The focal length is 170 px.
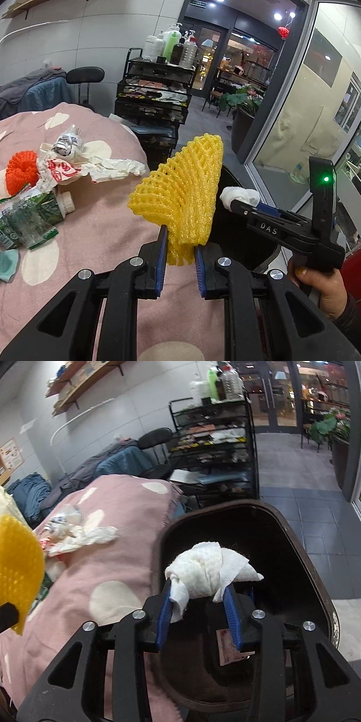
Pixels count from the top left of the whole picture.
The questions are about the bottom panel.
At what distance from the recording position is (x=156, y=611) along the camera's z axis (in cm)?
8.2

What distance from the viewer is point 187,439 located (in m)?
0.62

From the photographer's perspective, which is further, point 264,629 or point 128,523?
point 128,523

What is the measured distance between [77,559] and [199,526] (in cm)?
21.8

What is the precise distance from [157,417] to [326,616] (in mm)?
1465

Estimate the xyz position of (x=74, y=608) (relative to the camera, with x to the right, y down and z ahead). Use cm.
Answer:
(-12.4, 7.6, 15.9)

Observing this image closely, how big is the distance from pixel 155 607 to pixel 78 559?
7.59 inches

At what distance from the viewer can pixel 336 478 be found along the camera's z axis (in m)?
1.20

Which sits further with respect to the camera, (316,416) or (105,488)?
(316,416)

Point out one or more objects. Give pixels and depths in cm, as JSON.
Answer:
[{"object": "crumpled white tissue", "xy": [210, 569], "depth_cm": 12.2}, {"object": "dark trash bin", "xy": [279, 564], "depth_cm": 25.0}]

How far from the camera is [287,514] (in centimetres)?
108.3

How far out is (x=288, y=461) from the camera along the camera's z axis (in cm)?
182.9

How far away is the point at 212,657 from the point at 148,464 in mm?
1344

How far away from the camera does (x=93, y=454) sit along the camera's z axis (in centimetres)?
156.5

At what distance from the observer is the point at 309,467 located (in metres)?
1.61

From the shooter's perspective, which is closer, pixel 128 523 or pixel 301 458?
pixel 128 523

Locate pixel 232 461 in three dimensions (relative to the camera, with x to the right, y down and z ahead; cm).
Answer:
(18.7, -30.3, 57.0)

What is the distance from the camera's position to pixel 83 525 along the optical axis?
294 millimetres
